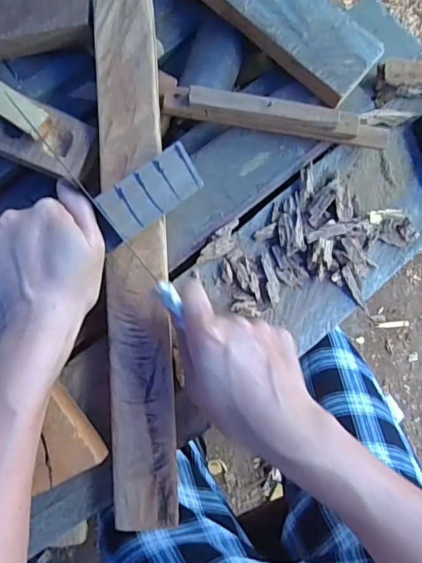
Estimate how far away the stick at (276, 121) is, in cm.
37.7
